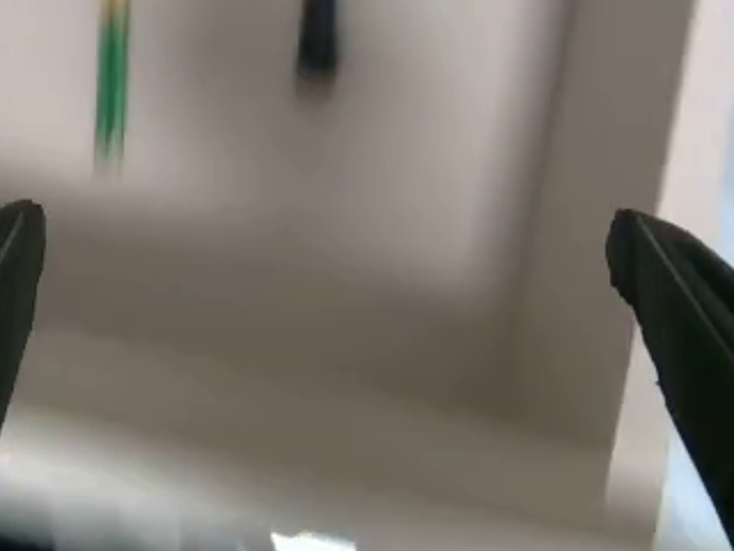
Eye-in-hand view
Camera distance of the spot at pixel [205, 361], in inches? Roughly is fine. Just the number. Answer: 15
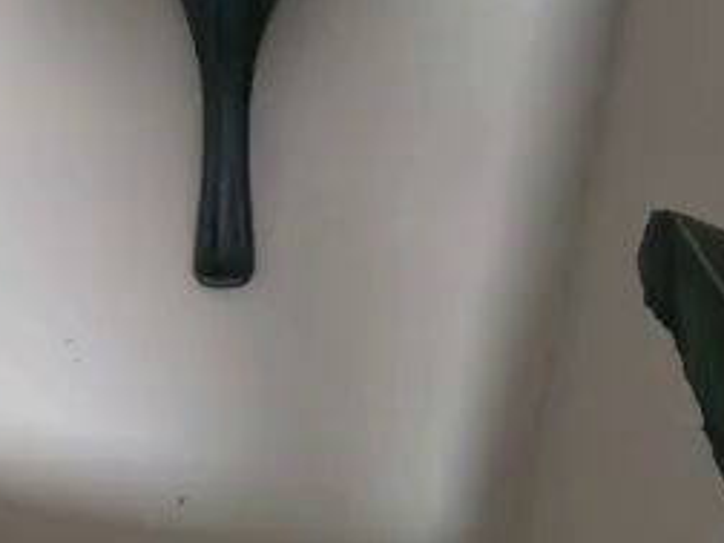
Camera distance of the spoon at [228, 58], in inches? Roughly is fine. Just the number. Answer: 13
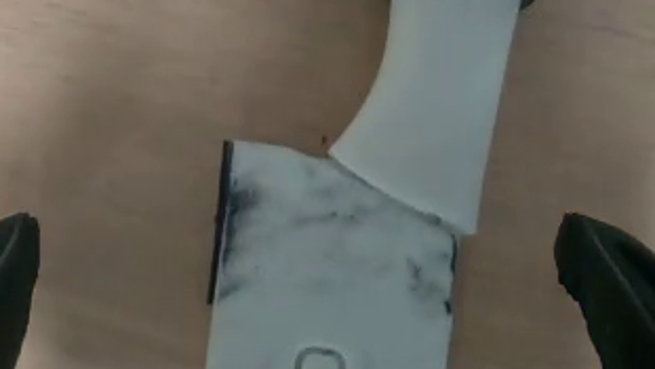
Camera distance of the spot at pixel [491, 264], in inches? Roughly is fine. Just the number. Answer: 5
